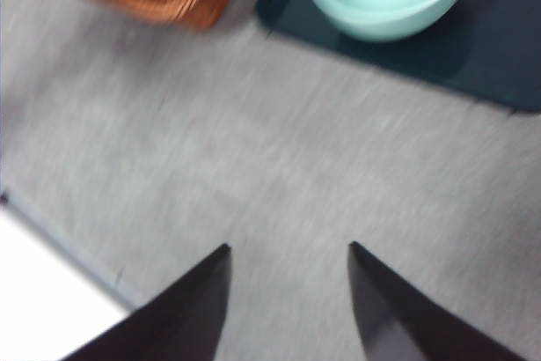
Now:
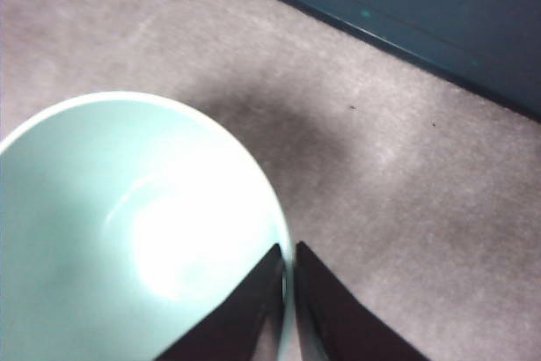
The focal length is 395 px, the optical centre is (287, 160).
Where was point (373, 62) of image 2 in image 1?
[374, 78]
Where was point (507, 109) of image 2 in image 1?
[447, 93]
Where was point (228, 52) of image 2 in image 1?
[297, 81]
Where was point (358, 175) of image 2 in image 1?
[369, 134]
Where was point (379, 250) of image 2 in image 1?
[382, 171]
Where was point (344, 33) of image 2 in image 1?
[358, 65]
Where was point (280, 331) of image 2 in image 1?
on the gripper
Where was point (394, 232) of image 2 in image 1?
[390, 161]
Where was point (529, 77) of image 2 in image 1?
[456, 75]
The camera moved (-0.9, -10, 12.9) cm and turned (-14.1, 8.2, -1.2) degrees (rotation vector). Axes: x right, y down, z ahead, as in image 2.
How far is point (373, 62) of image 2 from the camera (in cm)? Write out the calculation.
Match in image 1: (374, 78)
Lens distortion: small
Corrected for the turn = (374, 78) rotated by (14.1, -8.2, 1.2) degrees = (324, -27)
Shift in y = -27 − 62 = -89 px
Pixels from centre = -27 − 160 = -187 px
Depth = (focal length × move down − pixels from centre × move ahead) / shift = (395 × (-10) − (-187) × 12.9) / (-89) = (-3950 − (-2412.3)) / (-89) = -1537.7 / (-89) = 17.3 cm
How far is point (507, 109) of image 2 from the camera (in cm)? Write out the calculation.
Match in image 1: (447, 93)
Lens distortion: small
Corrected for the turn = (447, 93) rotated by (14.1, -8.2, 1.2) degrees = (396, -5)
Shift in y = -5 − 109 = -114 px
Pixels from centre = -5 − 160 = -165 px
Depth = (focal length × move down − pixels from centre × move ahead) / shift = (395 × (-10) − (-165) × 12.9) / (-114) = (-3950 − (-2128.5)) / (-114) = -1821.5 / (-114) = 16.0 cm
